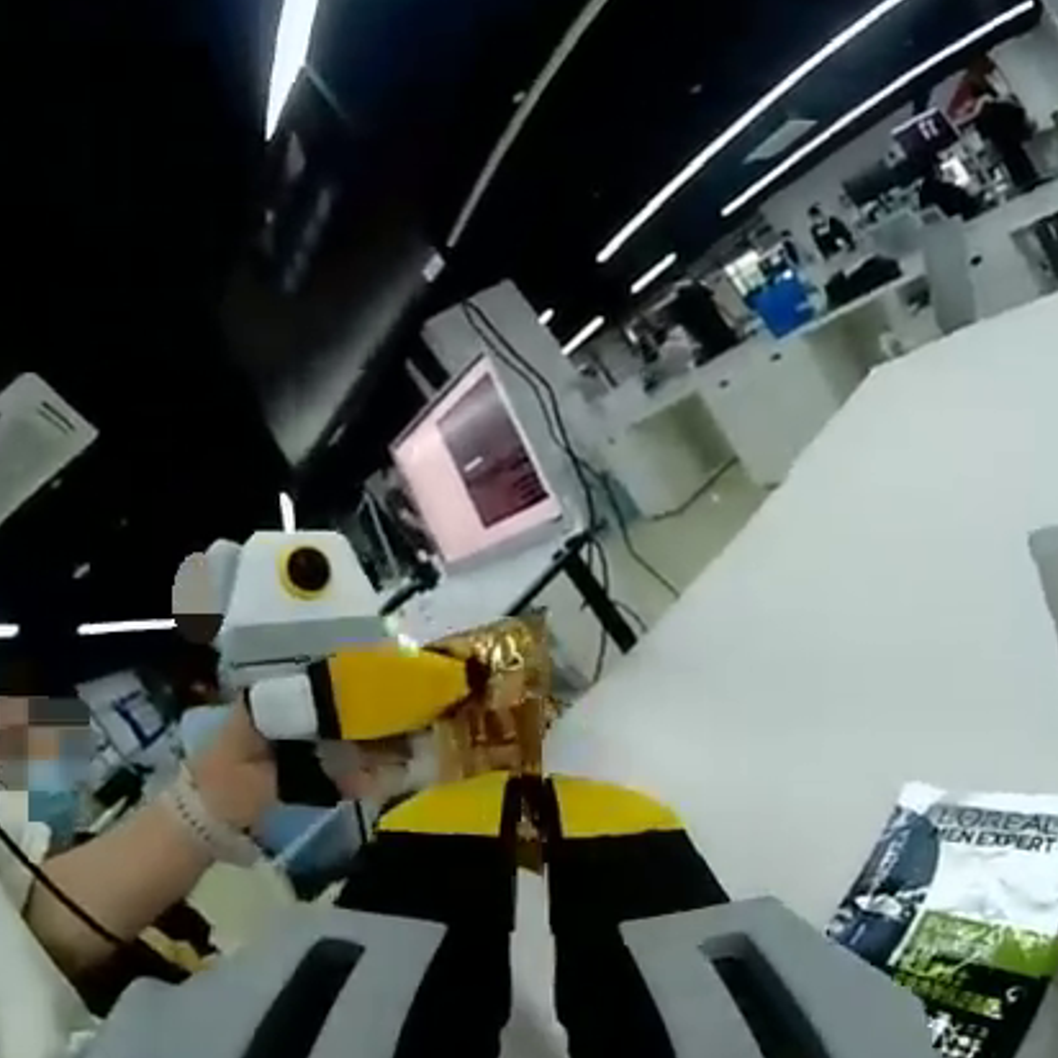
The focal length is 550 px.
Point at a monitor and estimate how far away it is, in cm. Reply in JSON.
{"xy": [466, 458], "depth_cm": 74.5}
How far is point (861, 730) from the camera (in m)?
0.267
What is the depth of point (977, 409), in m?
0.472
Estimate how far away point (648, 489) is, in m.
3.721
